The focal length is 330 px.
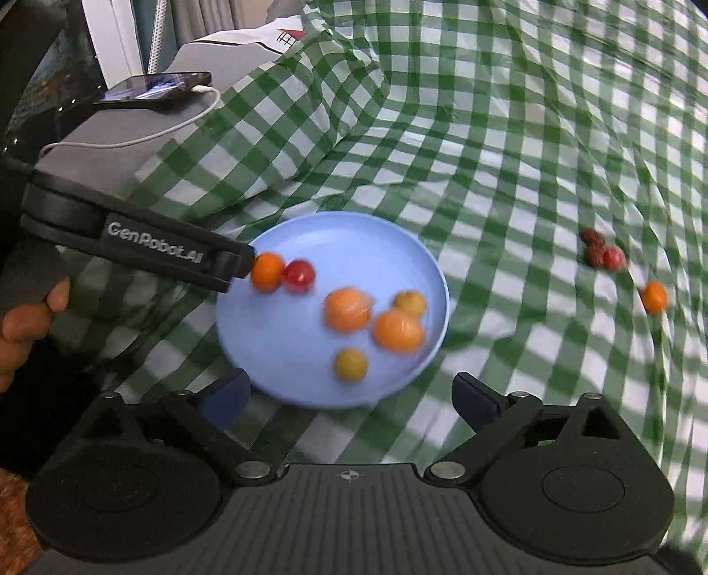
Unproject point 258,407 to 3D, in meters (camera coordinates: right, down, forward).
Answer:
(-0.072, 0.085, 0.239)

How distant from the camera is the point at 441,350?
268 mm

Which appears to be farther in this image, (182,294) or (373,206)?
(373,206)

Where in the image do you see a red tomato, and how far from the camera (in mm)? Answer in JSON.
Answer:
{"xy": [299, 275], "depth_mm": 287}

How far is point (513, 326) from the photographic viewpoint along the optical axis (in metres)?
0.28

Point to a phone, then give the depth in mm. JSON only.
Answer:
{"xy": [155, 86], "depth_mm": 268}

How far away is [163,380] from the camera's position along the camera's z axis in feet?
0.80

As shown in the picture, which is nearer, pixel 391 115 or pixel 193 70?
pixel 193 70

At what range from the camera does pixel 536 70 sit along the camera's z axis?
0.37 m

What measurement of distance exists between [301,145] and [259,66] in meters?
0.13

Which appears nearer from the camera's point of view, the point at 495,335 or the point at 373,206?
the point at 495,335

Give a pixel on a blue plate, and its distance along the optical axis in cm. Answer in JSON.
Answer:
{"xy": [354, 235], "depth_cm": 33.1}

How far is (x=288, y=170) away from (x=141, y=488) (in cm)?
37.3

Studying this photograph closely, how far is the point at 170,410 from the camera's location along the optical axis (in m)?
0.07

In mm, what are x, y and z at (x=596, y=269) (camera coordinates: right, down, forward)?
(288, -31, 313)

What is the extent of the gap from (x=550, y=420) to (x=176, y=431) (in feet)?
0.33

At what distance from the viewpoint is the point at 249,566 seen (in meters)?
0.03

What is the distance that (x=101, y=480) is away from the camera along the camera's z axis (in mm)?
42

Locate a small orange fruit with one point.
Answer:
(654,297)

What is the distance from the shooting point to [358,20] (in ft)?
1.47

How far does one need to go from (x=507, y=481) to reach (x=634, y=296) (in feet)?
1.26
